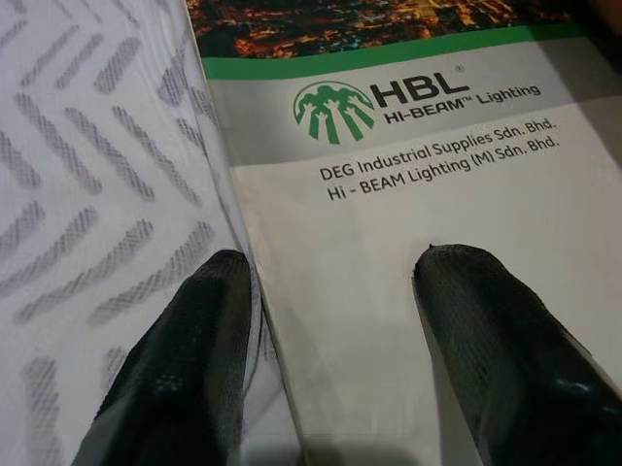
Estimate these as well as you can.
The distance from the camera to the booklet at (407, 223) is 0.112 m.
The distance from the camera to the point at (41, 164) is 0.117 m.
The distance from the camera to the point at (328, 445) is 0.087 m.
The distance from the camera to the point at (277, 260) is 0.104 m.
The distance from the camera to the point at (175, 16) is 0.142 m.
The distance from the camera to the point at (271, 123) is 0.124 m.
